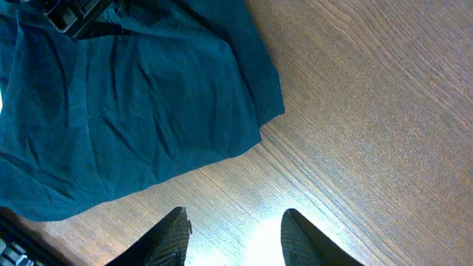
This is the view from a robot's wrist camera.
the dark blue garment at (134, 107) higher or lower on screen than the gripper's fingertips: Higher.
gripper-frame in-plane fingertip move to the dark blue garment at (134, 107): 12.1 cm left; 2.0 cm down.
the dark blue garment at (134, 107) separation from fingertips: 23.4 cm.
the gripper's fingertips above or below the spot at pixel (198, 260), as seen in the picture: Above.
